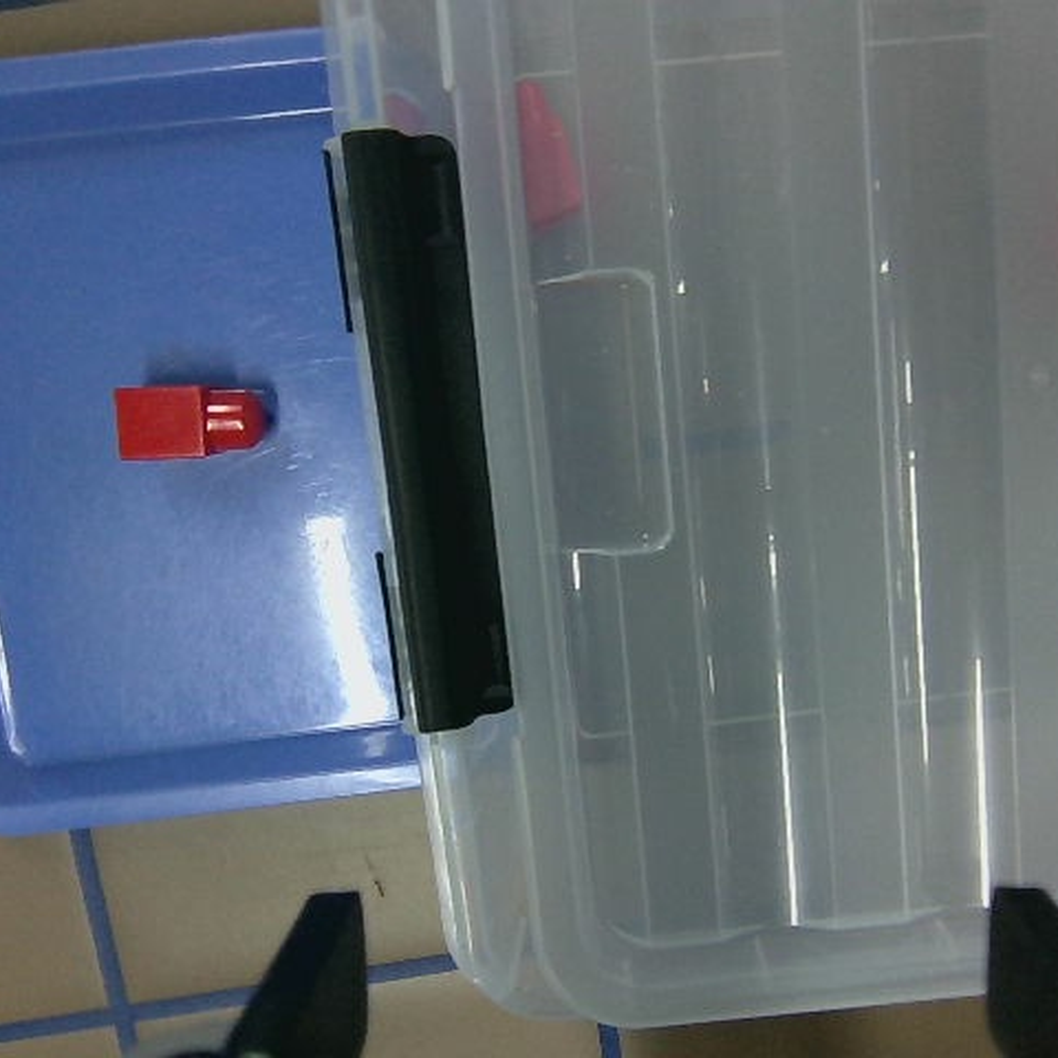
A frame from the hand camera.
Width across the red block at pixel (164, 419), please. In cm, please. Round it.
3 centimeters

